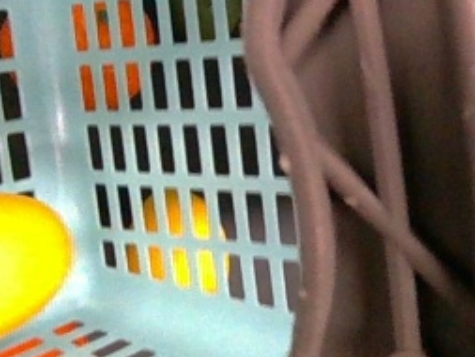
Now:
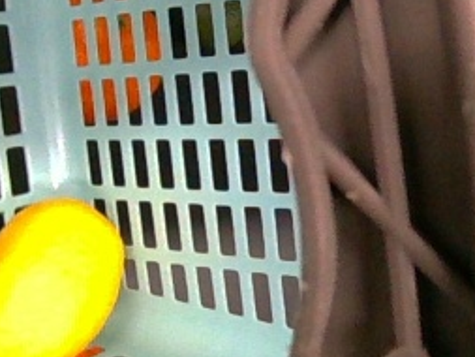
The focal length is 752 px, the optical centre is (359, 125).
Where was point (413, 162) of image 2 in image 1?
moved
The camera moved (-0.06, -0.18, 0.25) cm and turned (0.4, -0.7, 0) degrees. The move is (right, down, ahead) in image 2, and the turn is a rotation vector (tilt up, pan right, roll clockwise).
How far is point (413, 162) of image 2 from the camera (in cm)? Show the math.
Match in image 1: it moved, so can't triangulate
Depth ~ 7.3 cm
